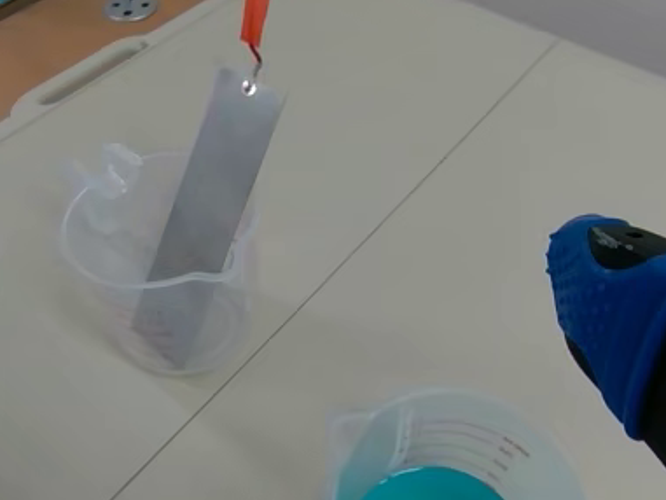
How far is the plate located at (205,203) located from point (455,41)?
a) 313 mm
b) 92 mm
c) 50 mm
d) 169 mm
Answer:
a)
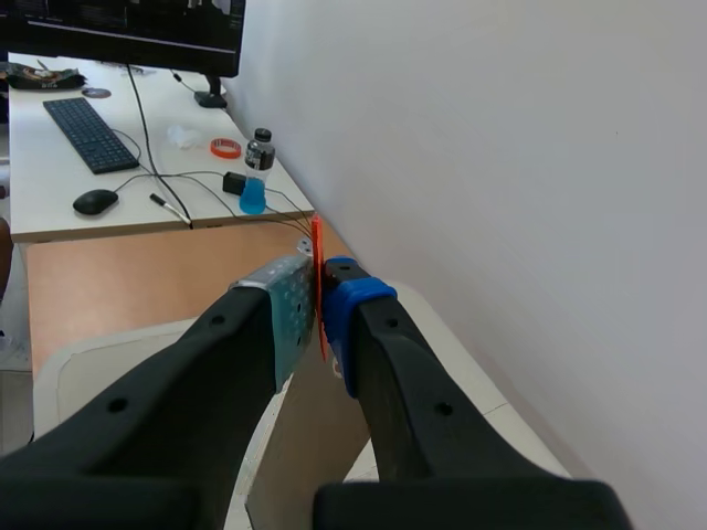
How far is point (229,69) located from the keyboard located at (87,134)?
a) 690 mm
b) 464 mm
Answer:
b)
